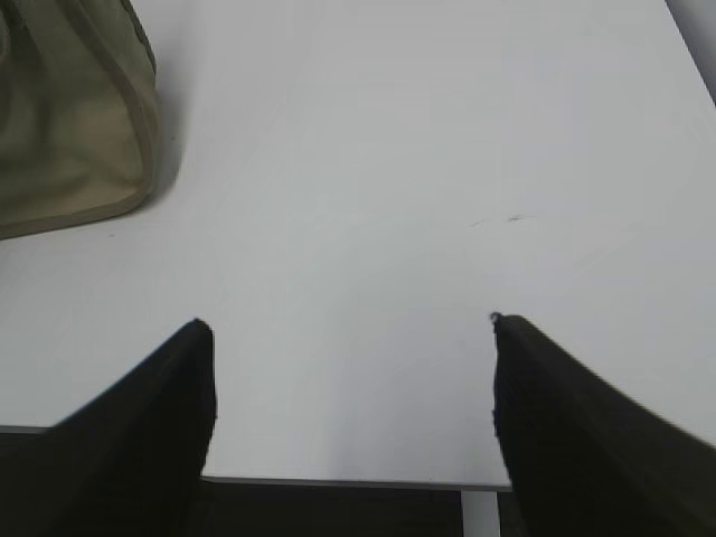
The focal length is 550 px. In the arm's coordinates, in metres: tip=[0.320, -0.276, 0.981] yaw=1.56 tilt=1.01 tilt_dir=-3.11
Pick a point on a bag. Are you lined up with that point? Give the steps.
Bag: at (78, 67)
Spot straight below the gripper: (371, 509)
Gap right in the picture ≈ -0.173 m
Gap up in the picture ≈ 0.239 m
Picture right, in the arm's axes = (cos(yaw), sin(yaw)) = (cos(1.56), sin(1.56)) = (0.011, 1.000)
Picture up, in the arm's axes = (-sin(yaw), cos(yaw)) = (-1.000, 0.011)
Move = gap right × picture right + gap up × picture up = -0.173 × (0.011, 1.000) + 0.239 × (-1.000, 0.011) = (-0.241, -0.170) m
Target = tip + move = (0.320, -0.276) + (-0.241, -0.170) = (0.079, -0.446) m
Distance to move = √((-0.241)² + (-0.170)²) = 0.295 m
Lined up (within 0.02 m)? 0.295 ≥ 0.02, so no
